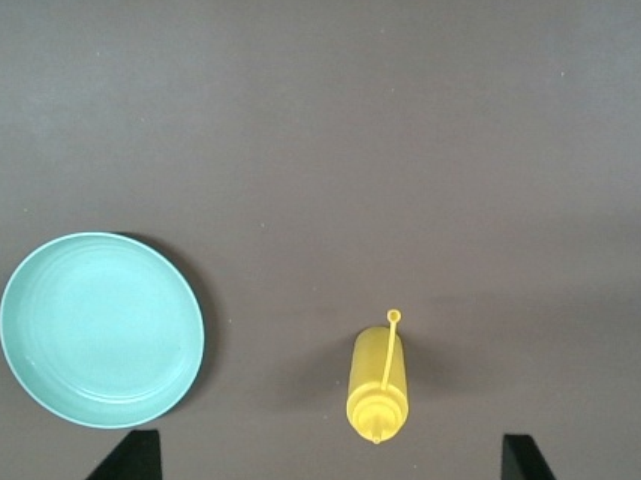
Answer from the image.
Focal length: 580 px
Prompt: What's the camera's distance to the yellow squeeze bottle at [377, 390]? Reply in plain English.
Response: It's roughly 44.5 cm from the lens.

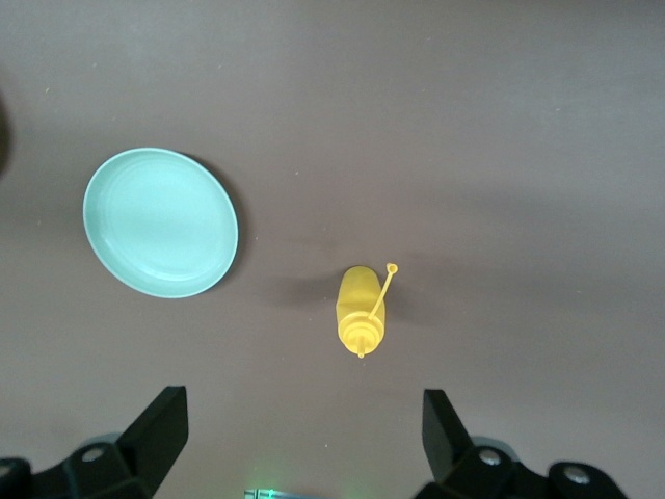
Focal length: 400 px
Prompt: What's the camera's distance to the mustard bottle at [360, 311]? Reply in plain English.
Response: It's roughly 41.1 cm from the lens.

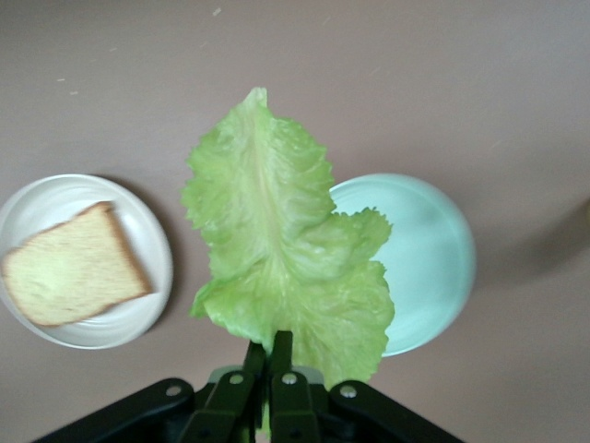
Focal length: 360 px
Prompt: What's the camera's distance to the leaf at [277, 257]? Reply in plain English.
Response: It's roughly 14.9 cm from the lens.

